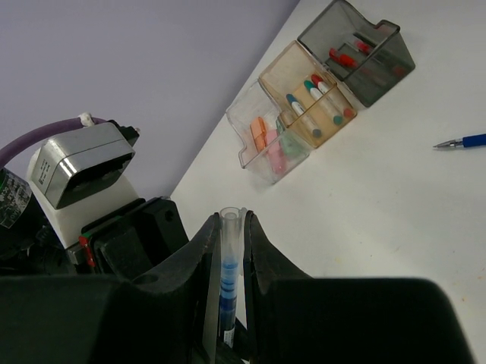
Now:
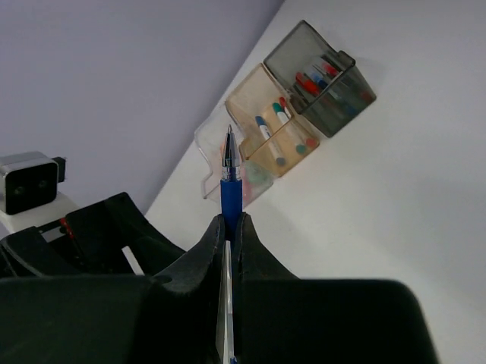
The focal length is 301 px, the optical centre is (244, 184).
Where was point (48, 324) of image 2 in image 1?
on the gripper
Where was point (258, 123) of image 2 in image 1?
[290, 101]
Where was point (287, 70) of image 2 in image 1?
[320, 46]
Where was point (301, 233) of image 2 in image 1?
[342, 198]
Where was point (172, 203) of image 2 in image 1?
[200, 183]
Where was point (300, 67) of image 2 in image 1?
[333, 44]
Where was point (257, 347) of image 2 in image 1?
on the gripper
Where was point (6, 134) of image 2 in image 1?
[41, 112]
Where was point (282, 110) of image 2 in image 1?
[315, 86]
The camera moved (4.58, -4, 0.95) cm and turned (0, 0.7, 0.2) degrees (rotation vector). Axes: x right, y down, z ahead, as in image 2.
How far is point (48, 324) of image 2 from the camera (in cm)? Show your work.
In image 1: it moves with the camera, so can't triangulate
Estimated depth: about 3.1 cm
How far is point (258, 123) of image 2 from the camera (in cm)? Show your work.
In image 1: (290, 101)
Lens distortion: small
With the camera's turn undone = (290, 101) rotated by (0, -0.7, -0.2) degrees = (286, 101)
Parallax in x = 286 - 258 = 28 px
Pixels from centre = 286 - 244 = 42 px
Depth = (focal length * move right - pixels from centre * move ahead) / parallax = (301 * 4.58 - 42 * 0.95) / 28 = (1378.58 - 39.9) / 28 = 1338.68 / 28 = 47.8 cm
